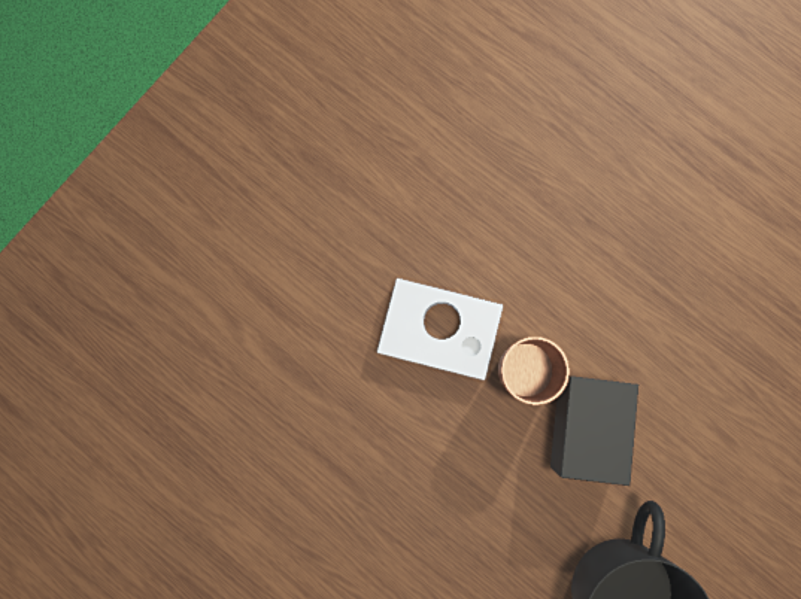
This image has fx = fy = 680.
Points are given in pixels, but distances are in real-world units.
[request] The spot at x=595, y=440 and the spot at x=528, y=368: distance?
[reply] 9 cm.
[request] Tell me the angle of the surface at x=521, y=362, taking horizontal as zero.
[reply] 0°.
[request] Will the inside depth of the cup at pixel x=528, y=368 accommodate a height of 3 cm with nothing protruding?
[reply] Yes.
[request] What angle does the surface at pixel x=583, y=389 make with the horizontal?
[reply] 0°.
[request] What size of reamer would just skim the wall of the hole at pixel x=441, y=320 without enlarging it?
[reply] 3 cm.
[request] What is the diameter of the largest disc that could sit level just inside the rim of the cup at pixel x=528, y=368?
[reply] 5 cm.
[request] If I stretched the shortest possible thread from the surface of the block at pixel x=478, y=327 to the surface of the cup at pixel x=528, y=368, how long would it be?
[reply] 1 cm.
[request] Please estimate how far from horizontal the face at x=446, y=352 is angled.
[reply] 0°.
